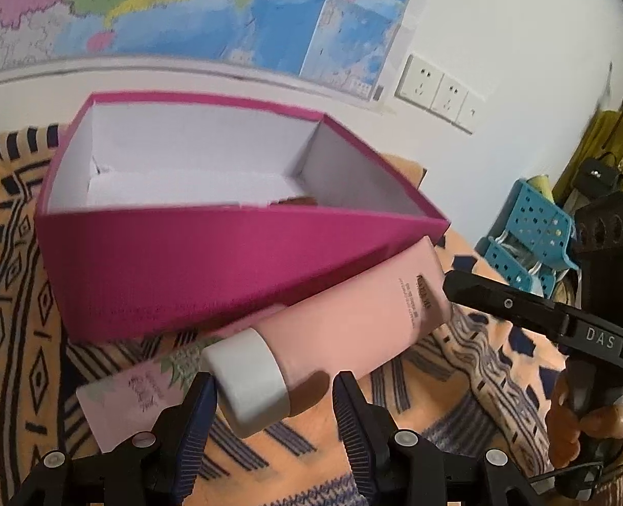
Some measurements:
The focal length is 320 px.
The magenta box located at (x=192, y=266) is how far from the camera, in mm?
It's 164 mm away.

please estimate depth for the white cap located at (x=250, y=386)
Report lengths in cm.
Around 10.5 cm.

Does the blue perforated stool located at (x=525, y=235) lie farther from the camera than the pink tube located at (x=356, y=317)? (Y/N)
Y.

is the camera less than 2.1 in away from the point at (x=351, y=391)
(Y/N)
N.

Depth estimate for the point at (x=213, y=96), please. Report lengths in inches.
It's about 12.5 in away.

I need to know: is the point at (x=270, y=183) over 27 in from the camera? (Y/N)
N.

